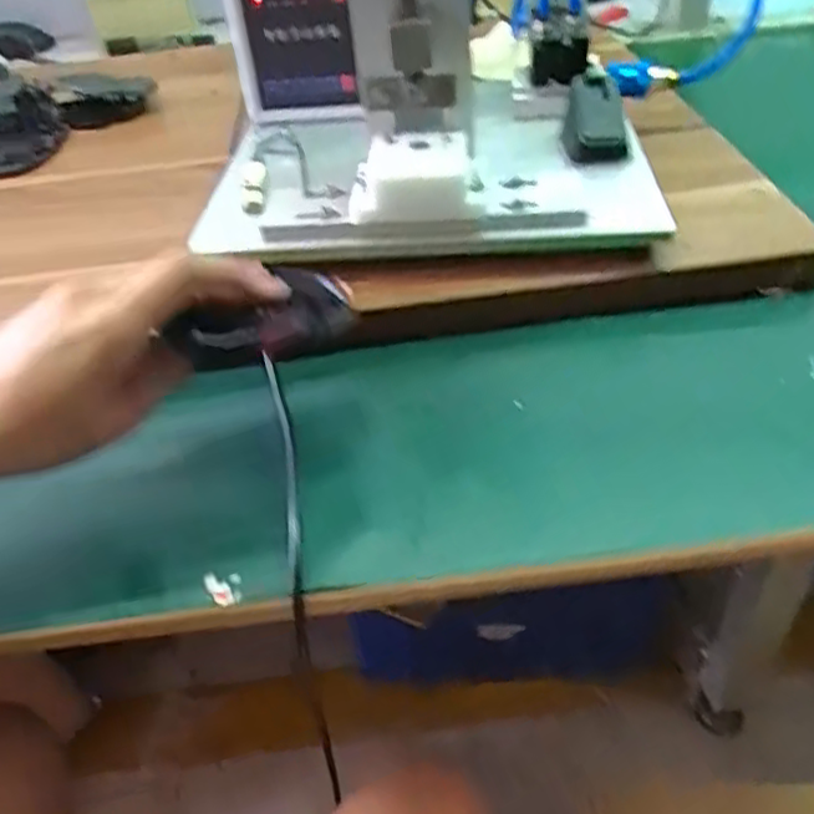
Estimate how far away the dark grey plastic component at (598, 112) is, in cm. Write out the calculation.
Edge pixels: (593, 74), (593, 163)
Physical span ≈ 6.3 cm
Span in pixels = 163 − 74 = 89 px
Focal length ≈ 780 px
Distance from the camera = focal length × physical span / span in pixels = 780 × 6.3 / 89 = 55.2 cm
